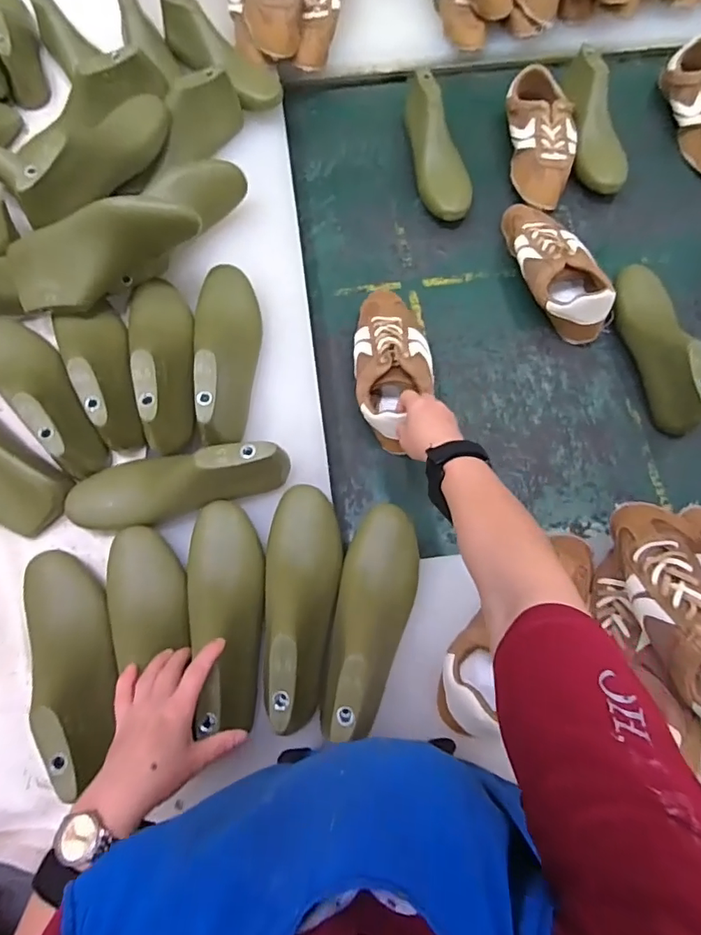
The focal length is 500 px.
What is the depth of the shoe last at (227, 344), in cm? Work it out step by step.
Edge pixels: (229, 265), (225, 444)
True size ≈ 22.0 cm
Size in the image = √((229 − 225)² + (444 − 265)²) = 179 px
Depth = focal length × true size ÷ size in the image = 500 × 22.0 ÷ 179 = 61.5 cm
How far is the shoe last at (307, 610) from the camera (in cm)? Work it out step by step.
Edge pixels: (304, 485), (297, 731)
True size ≈ 26.3 cm
Size in the image = √((304 − 297)² + (731 − 485)²) = 246 px
Depth = focal length × true size ÷ size in the image = 500 × 26.3 ÷ 246 = 53.5 cm
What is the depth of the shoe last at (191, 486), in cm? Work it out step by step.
Edge pixels: (64, 510), (290, 463)
True size ≈ 26.4 cm
Size in the image = √((290 − 64)² + (510 − 463)²) = 231 px
Depth = focal length × true size ÷ size in the image = 500 × 26.4 ÷ 231 = 57.1 cm
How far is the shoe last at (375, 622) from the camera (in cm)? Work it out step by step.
Edge pixels: (393, 505), (351, 741)
True size ≈ 24.9 cm
Size in the image = √((393 − 351)² + (741 − 505)²) = 240 px
Depth = focal length × true size ÷ size in the image = 500 × 24.9 ÷ 240 = 51.9 cm
